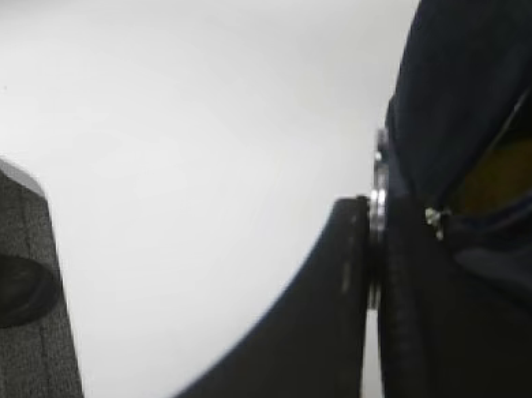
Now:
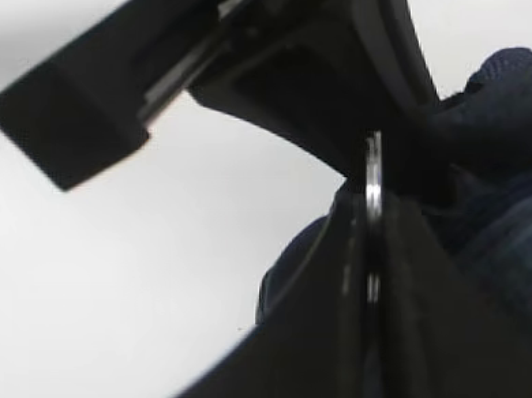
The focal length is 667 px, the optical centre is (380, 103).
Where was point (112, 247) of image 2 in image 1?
[211, 120]
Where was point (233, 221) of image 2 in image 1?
[335, 93]
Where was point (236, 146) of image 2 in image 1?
[336, 17]
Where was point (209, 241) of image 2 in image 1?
[310, 113]
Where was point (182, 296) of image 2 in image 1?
[284, 168]
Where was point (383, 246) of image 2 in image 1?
on the gripper
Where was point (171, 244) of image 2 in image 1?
[271, 117]
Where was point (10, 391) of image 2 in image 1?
[113, 260]
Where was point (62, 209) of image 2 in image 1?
[159, 83]
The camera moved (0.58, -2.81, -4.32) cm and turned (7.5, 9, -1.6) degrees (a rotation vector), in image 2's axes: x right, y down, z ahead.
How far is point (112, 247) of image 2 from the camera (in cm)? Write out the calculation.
Same point in image 1: (211, 120)
Lens distortion: small
Without the rotation = (211, 120) rotated by (-7.5, -9, 1.6) degrees = (89, 205)
Parallax in y = 205 - 247 = -42 px
Pixels from centre = 205 - 103 = 102 px
Depth = (focal length * move down - pixels from centre * move ahead) / parallax = (667 * (-2.81) - 102 * (-4.32)) / (-42) = (-1874.27 - (-440.64)) / (-42) = -1433.63 / (-42) = 34.1 cm
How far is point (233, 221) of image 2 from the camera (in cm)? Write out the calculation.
Same point in image 1: (335, 93)
Lens distortion: small
Without the rotation = (335, 93) rotated by (-7.5, -9, 1.6) degrees = (226, 179)
Parallax in y = 179 - 221 = -42 px
Pixels from centre = 179 - 103 = 76 px
Depth = (focal length * move down - pixels from centre * move ahead) / parallax = (667 * (-2.81) - 76 * (-4.32)) / (-42) = (-1874.27 - (-328.32)) / (-42) = -1545.95 / (-42) = 36.8 cm
